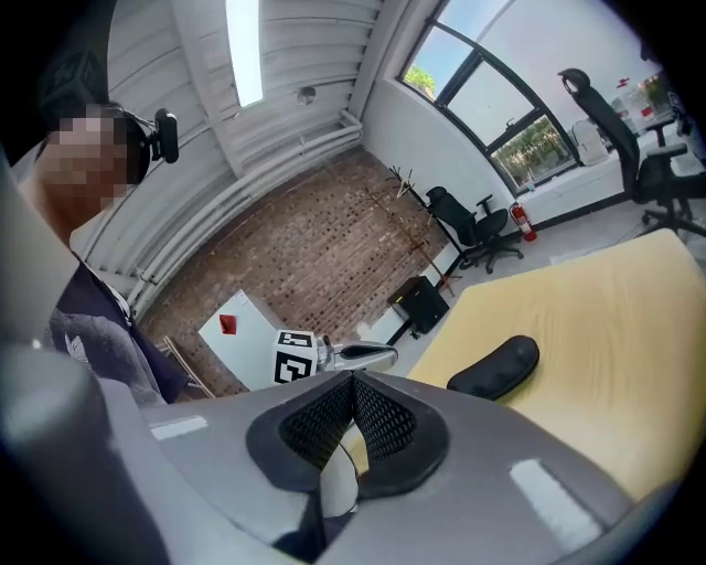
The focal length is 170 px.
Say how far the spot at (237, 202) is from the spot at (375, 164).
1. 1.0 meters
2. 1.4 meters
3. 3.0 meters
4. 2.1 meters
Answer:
4
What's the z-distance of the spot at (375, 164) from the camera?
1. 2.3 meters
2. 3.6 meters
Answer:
1
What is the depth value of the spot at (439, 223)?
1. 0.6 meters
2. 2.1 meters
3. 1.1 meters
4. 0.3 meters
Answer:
2
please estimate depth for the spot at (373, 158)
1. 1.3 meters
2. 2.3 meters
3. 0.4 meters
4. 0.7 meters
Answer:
2
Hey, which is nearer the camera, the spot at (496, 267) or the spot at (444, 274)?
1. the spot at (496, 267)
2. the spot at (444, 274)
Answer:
1
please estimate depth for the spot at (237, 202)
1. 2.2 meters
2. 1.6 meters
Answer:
2
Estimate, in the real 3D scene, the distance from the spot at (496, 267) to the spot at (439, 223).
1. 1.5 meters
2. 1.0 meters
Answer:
2
